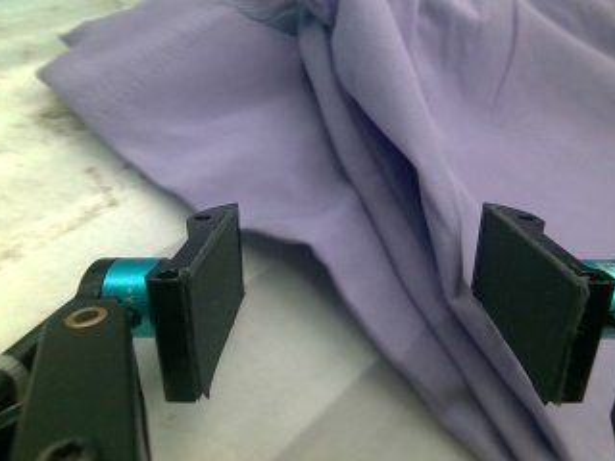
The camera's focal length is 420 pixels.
Query: Determine whether the point at (477, 48) is positioned farther from the camera than the point at (333, 248).
Result: Yes.
Query: Tell me which of the point at (423, 29) and the point at (427, 179) is more distant from the lens. Answer in a sentence.
Result: I'd go with the point at (423, 29).
Query: How much distance separates the camera from the point at (45, 202)? Tell me briefly.
Result: Maybe 4.2 inches.
Query: I'm trying to tell which is farther from the camera, the point at (539, 72) or the point at (400, 291). Tell me briefly.
Result: the point at (539, 72)
Query: I'd like to know the distance between the point at (477, 48) and the point at (539, 72). Answer in a sentence.
Result: The distance is about 1.4 inches.
Query: Give the 3D distance separating the point at (423, 29) and the point at (400, 291). Tell me briefly.
Result: About 3.3 inches, straight-line.
Query: How long would a straight line from the point at (45, 202) to the point at (427, 179) be? Answer in a sentence.
Result: They're about 3.7 inches apart.
